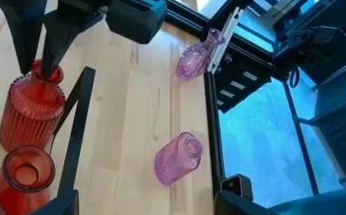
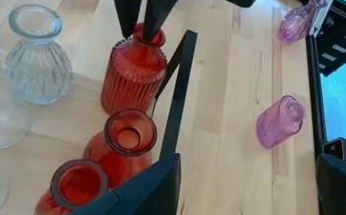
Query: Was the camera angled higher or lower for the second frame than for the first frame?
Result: lower
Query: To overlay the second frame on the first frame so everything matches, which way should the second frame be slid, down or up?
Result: down
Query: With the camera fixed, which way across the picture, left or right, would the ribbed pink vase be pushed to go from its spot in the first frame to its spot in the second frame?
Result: right
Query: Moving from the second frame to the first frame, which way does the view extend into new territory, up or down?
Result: up
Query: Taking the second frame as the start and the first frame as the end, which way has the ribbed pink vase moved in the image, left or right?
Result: left
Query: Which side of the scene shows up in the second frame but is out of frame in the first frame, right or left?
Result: left
